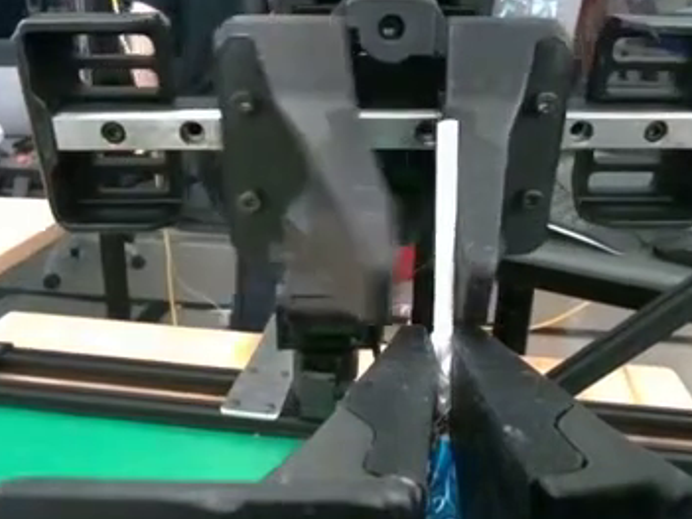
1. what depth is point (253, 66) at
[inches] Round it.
6 inches.
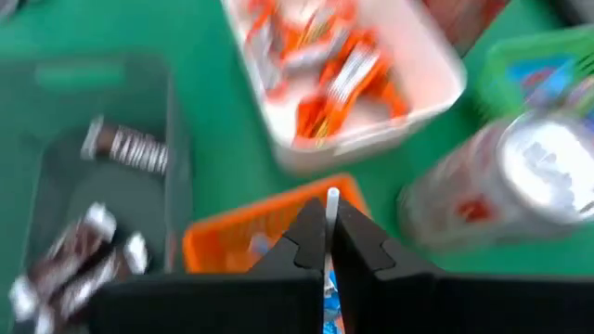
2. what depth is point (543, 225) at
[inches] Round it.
5 inches.
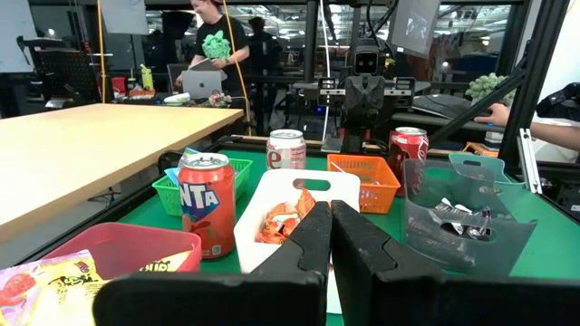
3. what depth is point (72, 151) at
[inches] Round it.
27 inches.
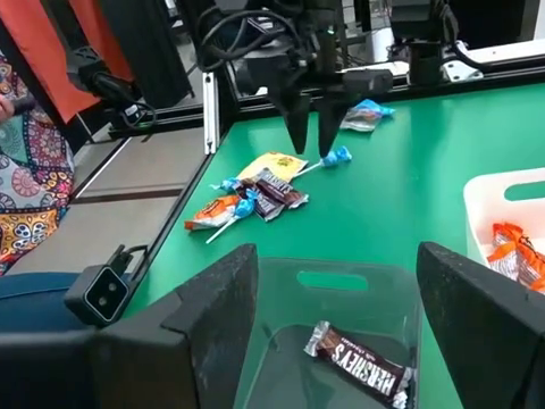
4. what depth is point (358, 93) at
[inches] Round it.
14 inches.
